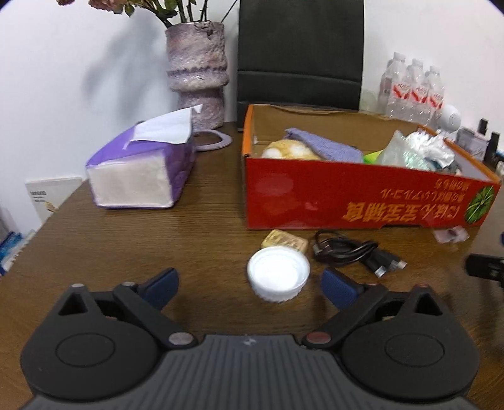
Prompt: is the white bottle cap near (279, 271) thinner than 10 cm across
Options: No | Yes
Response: Yes

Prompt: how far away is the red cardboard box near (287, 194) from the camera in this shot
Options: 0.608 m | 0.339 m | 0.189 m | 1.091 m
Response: 0.189 m

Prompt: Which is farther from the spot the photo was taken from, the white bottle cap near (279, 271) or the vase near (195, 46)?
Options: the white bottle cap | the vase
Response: the vase

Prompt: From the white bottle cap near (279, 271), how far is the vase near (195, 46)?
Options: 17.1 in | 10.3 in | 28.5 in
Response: 17.1 in

